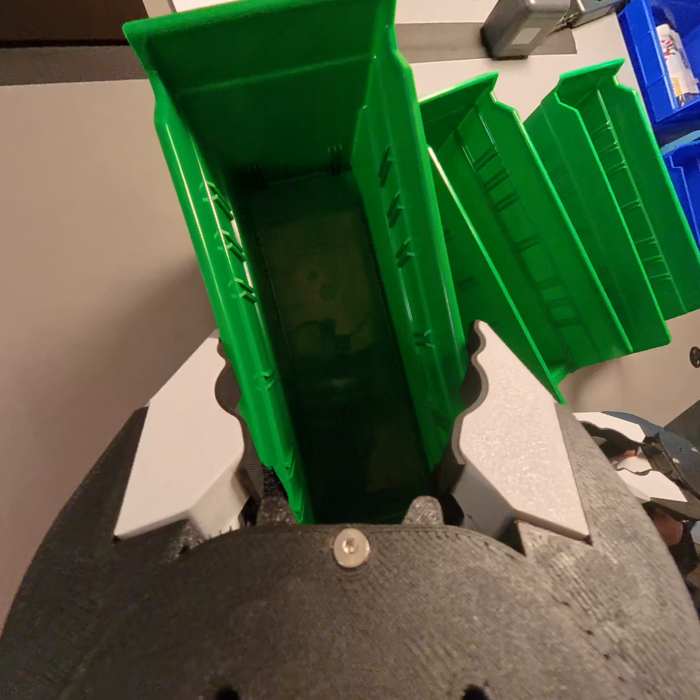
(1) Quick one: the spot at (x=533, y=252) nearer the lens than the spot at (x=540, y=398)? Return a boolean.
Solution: False
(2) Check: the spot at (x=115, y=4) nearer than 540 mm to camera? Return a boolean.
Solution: True
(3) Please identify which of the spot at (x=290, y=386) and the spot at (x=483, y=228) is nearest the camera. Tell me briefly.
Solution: The spot at (x=290, y=386), by the look of it.
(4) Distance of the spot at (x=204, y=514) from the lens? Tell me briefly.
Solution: Maybe 61 mm.
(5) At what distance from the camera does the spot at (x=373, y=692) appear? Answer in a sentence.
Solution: Its depth is about 37 mm.
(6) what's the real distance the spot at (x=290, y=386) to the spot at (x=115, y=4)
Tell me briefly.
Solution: 364 mm or so.
